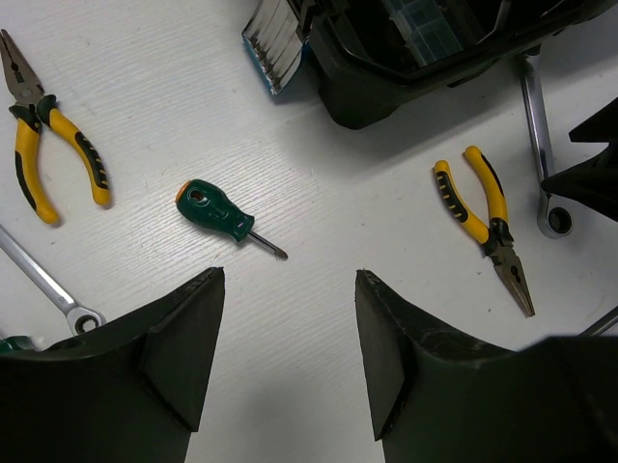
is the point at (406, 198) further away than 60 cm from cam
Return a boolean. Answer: false
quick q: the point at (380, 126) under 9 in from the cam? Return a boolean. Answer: false
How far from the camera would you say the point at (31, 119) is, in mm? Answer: 287 mm
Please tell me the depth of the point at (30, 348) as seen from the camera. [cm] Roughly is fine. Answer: 26 cm
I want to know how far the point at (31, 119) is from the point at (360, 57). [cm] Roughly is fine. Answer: 25 cm
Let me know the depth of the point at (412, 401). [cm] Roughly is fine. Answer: 7 cm
